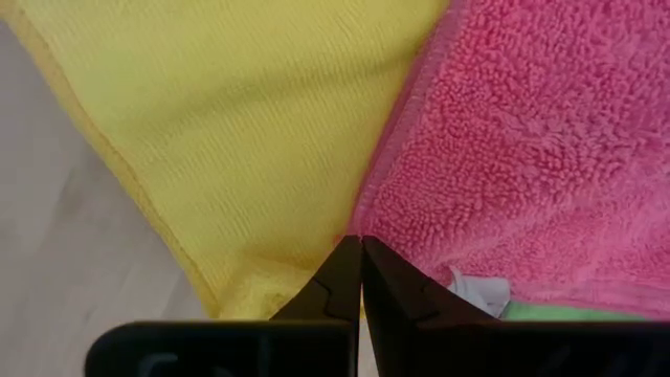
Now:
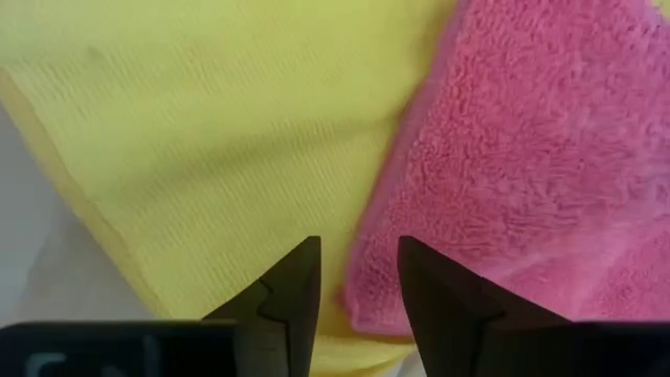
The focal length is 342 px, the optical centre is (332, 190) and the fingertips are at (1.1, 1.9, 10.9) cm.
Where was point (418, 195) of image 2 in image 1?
[436, 139]
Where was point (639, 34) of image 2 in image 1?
out of view
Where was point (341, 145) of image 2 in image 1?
[347, 84]
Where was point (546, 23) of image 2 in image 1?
out of view
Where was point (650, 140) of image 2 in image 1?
out of view
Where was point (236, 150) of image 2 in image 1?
[238, 86]
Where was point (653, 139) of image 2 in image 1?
out of view
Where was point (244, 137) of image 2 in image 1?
[246, 74]
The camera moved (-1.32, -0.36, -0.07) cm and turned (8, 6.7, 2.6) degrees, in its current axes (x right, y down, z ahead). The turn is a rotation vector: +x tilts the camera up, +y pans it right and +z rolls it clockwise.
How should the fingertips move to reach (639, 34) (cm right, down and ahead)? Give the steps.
Same point in image 1: out of view, so can't triangulate
Estimated depth ≈ 13.7 cm
Right of the camera ≈ 12.5 cm
Down from the camera ≈ -6.3 cm
Offset = (right, down, depth) - fingertips = (12.5, -6.3, 13.7) - (1.1, 1.9, 10.9) = (11.4, -8.2, 2.8) cm
Between the fingers? no
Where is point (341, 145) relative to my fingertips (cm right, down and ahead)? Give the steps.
Same point in image 1: (347, 84)
Lens distortion: small
With the camera's turn undone = (347, 84) rotated by (-8, -6.7, -2.6) degrees = (303, 135)
Shift in x = 303 - 341 = -38 px
Pixels from centre = 303 - 332 = -29 px
Depth = (focal length × move right - pixels from centre × move ahead) / shift = (342 × (-1.32) - (-29) × (-0.07)) / (-38) = (-451.44 - 2.03) / (-38) = -453.47 / (-38) = 11.9 cm
Right of the camera = (x - centre x) × depth / focal length = (341 - 332) × 11.9 / 342 = 0.3 cm
Down from the camera = (y - centre y) × depth / focal length = (145 - 190) × 11.9 / 342 = -1.6 cm
Offset = (right, down, depth) - fingertips = (0.3, -1.6, 11.9) - (1.1, 1.9, 10.9) = (-0.8, -3.5, 1.0) cm
Between the fingers? no
